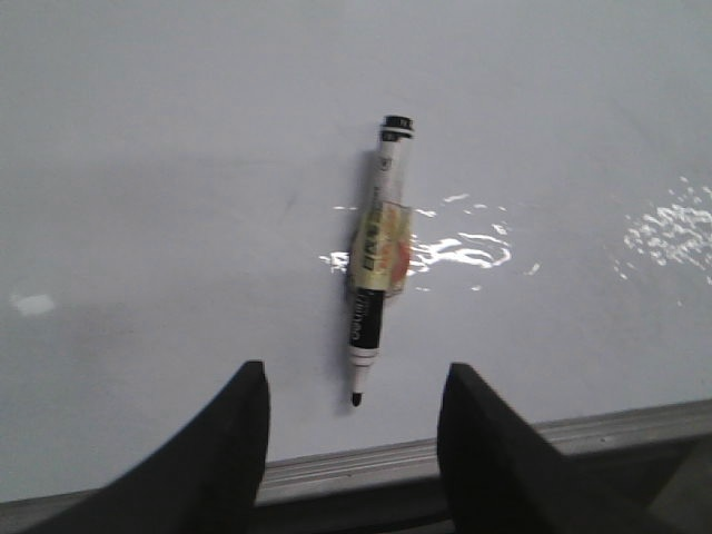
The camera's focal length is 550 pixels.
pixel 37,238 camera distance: 256 millimeters
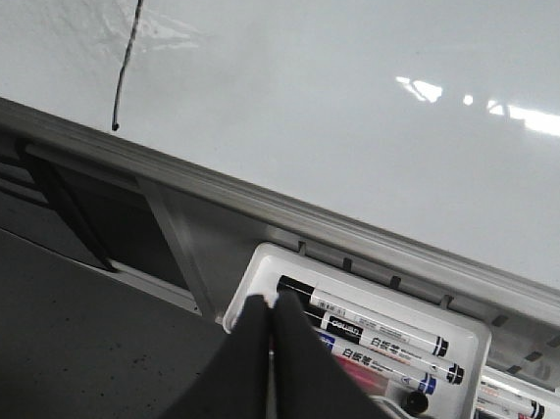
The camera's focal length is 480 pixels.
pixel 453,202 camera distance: 245 millimeters
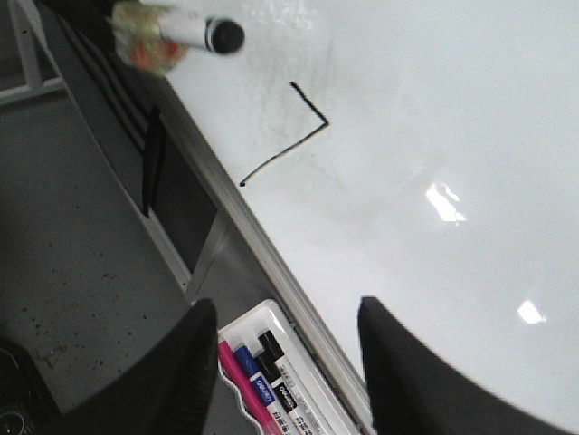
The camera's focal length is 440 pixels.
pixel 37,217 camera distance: 1119 millimeters
